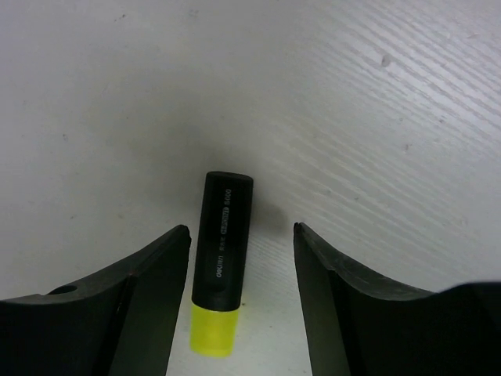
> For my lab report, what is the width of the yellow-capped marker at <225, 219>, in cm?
About 2.5 cm.
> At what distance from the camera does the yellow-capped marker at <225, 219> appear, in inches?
About 6.0 in.
